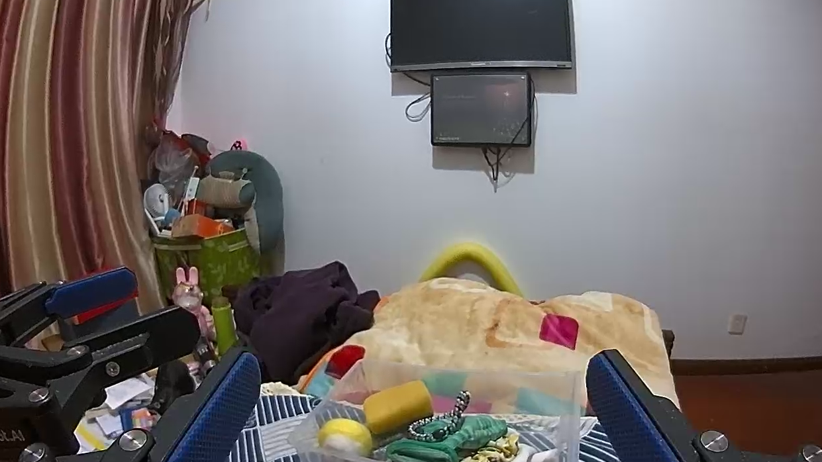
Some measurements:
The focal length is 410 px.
Operator: How long is it, the yellow sponge at pixel (390, 410), in millimetres? Leave out the unit.
Robot: 64
Operator: Checking: how far is the yellow sponge at pixel (390, 410) from my camera right now, in millimetres? Leave out the unit.
Robot: 351
